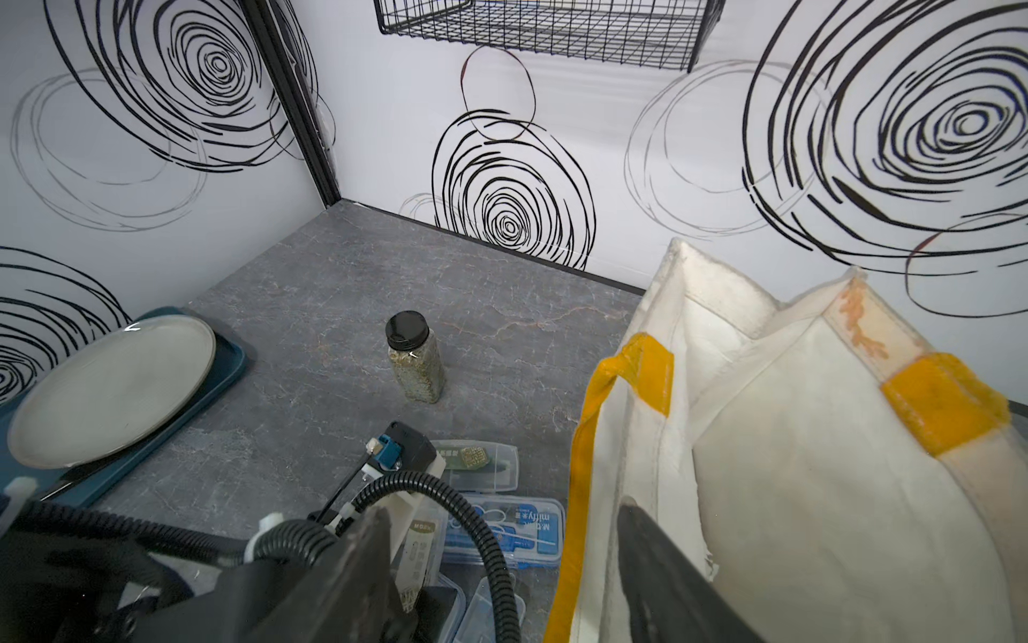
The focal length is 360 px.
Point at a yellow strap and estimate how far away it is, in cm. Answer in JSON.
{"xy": [644, 363], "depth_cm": 20.0}
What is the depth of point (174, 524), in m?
0.351
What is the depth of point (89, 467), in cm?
38.2
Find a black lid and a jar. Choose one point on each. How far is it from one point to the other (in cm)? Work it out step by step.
Black lid: at (405, 327), depth ~ 36.3 cm
Jar: at (415, 360), depth ~ 37.1 cm
Gap in the image plane ~ 3.3 cm
Depth gap = 37.1 - 36.3 = 0.8 cm
Straight-line distance = sqrt(gap in the image plane**2 + depth gap**2) = sqrt(3.3**2 + 0.8**2) = 3.4 cm
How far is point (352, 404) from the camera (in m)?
0.431
